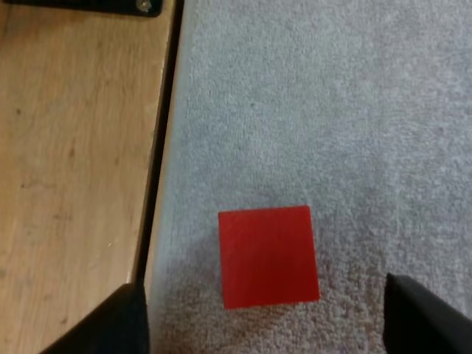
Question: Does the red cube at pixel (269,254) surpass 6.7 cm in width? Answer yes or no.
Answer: No

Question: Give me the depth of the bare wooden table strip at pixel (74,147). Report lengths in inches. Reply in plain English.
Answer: The estimated depth of the bare wooden table strip at pixel (74,147) from the camera is 9.2 in.

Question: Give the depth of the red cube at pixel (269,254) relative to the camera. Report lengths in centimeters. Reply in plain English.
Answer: Looking through the camera, the red cube at pixel (269,254) is about 18.5 cm away.

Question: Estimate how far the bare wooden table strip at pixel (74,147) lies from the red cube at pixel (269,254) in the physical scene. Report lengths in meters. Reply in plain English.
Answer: Straight-line distance, the red cube at pixel (269,254) to the bare wooden table strip at pixel (74,147): 0.120 m.

